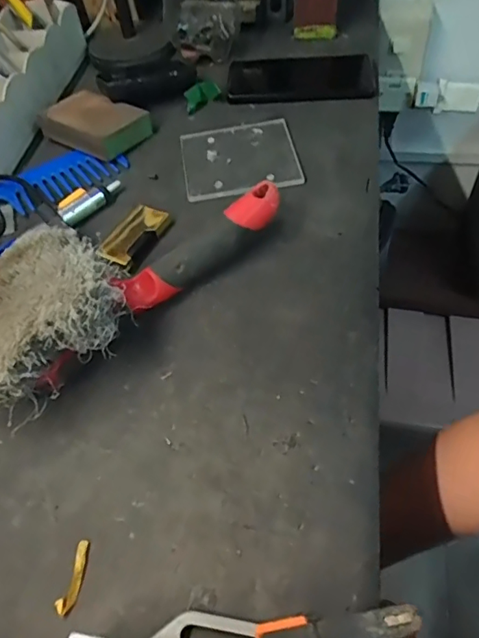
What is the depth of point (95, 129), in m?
0.526
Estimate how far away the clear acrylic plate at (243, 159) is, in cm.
51.1
